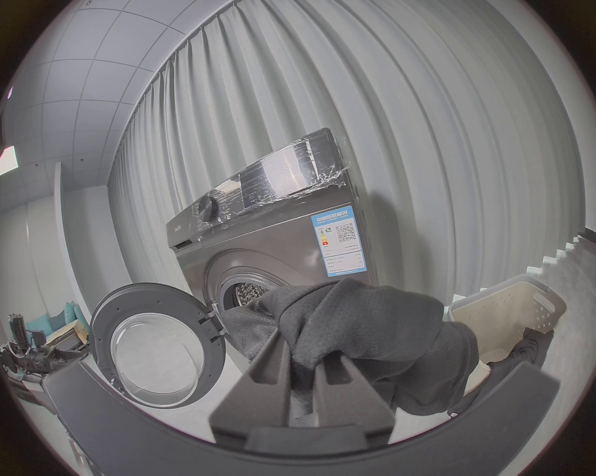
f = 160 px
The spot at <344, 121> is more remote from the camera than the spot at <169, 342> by 33.8 cm.
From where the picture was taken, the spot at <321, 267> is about 27.9 cm away.
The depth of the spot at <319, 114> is 64.4 cm.
